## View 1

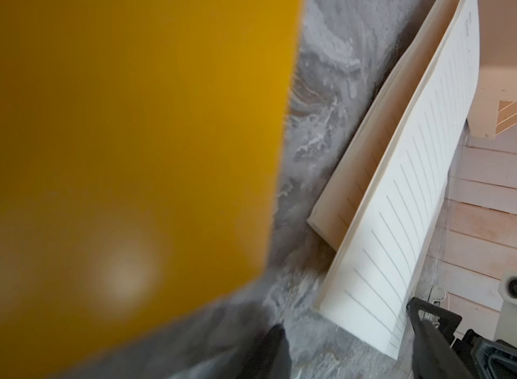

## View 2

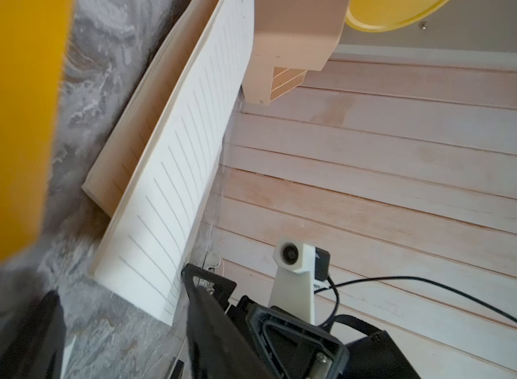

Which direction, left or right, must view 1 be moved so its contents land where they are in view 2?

left

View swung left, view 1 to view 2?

no

